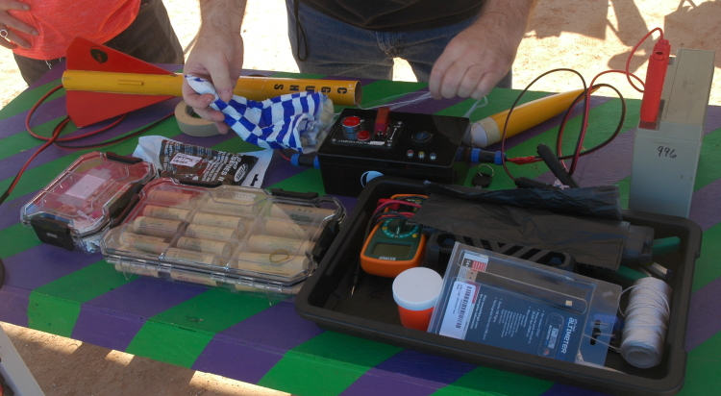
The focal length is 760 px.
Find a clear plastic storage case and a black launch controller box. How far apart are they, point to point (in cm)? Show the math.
Clear plastic storage case: pixel (223, 235), depth: about 89.5 cm
Black launch controller box: pixel (388, 148), depth: about 92.8 cm
Offset in the image plane: about 22.2 cm
Depth offset = 92.8 - 89.5 = 3.3 cm
Distance = sqrt(offset in the image plane^2 + depth offset^2) = sqrt(22.2^2 + 3.3^2) = 22.4 cm
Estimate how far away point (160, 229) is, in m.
0.917
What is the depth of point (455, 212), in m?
0.826
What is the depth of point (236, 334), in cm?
82.3
